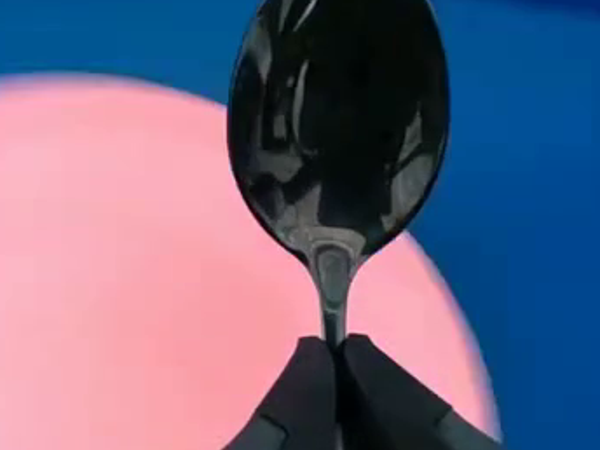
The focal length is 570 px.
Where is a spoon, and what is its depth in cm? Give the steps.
Pixel: (340, 98)
Edge pixels: (229, 149), (443, 149)
Apparent size = 443 - 229 = 214 px
True size ≈ 3.6 cm
Depth = focal length × true size / apparent size = 570 × 3.6 / 214 = 9.6 cm
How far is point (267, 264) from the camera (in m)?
0.178
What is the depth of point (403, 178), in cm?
9.6
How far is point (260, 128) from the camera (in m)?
0.094
